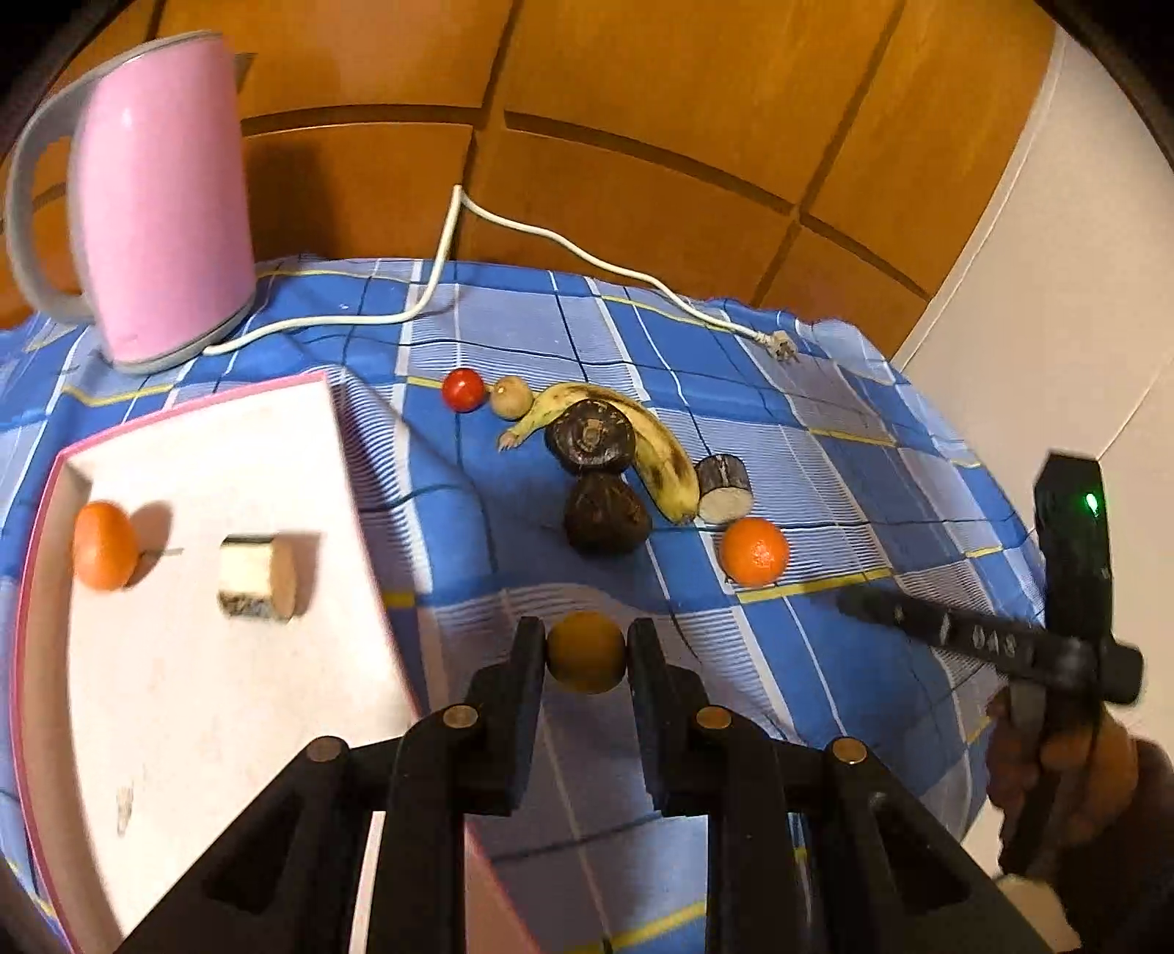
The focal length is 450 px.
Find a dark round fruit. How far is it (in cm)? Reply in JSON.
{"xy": [593, 435], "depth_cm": 24.2}
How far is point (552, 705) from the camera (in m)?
0.165
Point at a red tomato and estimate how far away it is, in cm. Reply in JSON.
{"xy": [462, 389], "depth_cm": 24.4}
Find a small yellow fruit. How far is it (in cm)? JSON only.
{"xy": [585, 643], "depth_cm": 11.5}
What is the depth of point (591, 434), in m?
0.242
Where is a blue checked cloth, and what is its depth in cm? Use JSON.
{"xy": [870, 485], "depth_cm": 36.0}
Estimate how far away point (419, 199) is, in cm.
34.2
